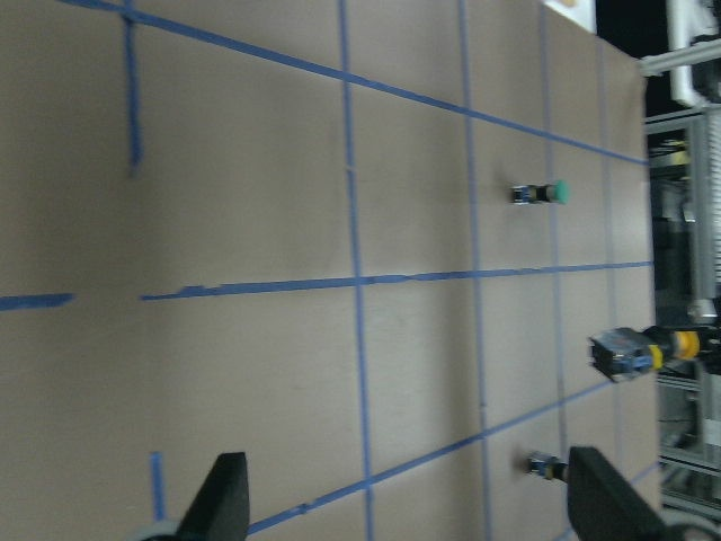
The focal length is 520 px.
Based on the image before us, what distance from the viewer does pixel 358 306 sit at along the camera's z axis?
622 mm

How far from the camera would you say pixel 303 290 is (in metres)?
0.566

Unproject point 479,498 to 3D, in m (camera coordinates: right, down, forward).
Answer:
(0.174, 0.340, 0.785)

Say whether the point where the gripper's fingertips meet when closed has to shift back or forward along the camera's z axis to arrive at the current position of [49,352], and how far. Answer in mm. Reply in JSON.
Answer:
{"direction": "forward", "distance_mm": 244}

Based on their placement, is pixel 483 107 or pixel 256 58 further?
pixel 483 107

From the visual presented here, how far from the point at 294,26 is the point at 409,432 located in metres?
0.505

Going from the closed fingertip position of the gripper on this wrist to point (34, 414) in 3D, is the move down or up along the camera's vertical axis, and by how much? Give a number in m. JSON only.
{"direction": "down", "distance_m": 0.050}

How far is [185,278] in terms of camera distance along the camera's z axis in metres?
0.477

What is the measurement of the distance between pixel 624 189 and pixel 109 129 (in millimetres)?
1062

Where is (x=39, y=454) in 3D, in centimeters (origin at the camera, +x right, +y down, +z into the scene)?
(-24.9, 14.0, 40.0)

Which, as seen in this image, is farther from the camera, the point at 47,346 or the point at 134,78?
the point at 134,78

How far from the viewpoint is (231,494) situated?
129 mm

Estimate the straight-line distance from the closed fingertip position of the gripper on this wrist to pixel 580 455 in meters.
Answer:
0.051

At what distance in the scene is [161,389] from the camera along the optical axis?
1.518ft

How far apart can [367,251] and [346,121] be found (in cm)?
15.5

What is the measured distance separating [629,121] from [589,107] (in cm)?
20.1

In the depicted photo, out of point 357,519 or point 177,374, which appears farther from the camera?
point 357,519

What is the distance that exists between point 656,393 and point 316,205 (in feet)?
3.586

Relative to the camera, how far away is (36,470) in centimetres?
39.8

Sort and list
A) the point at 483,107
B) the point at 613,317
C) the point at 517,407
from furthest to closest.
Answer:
the point at 613,317 → the point at 517,407 → the point at 483,107

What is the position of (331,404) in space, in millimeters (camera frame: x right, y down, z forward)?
(-36, 149, 593)

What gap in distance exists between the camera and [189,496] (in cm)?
48.1

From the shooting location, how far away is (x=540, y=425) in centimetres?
90.3

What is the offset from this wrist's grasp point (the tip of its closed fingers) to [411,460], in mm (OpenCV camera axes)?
(51, 189, 526)

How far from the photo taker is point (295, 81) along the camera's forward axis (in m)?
0.559

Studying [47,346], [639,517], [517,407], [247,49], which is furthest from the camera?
[517,407]

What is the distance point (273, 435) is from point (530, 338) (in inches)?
19.98
